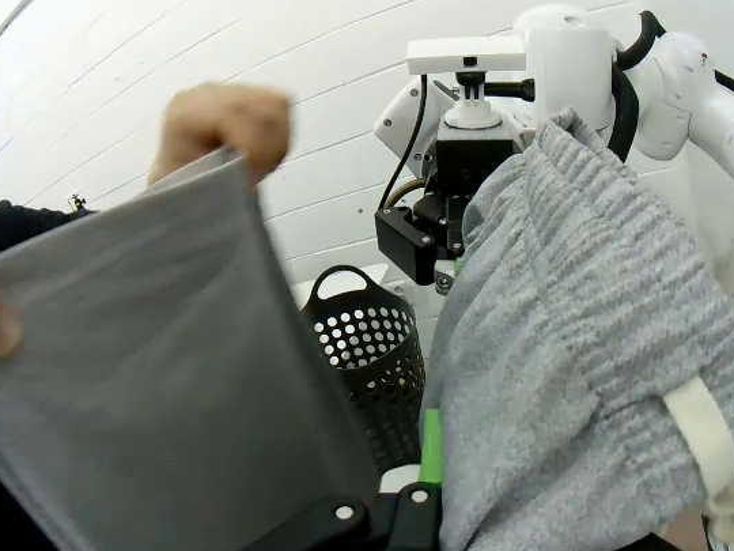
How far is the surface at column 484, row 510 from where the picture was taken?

The camera is 9 cm from the surface at column 484, row 510.

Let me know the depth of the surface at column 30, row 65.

Approximately 175 cm.

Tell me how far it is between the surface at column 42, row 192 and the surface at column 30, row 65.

Around 65 cm, point to point.

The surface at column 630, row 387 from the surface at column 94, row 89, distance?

Around 219 cm.

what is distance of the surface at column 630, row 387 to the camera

About 8 cm from the camera.

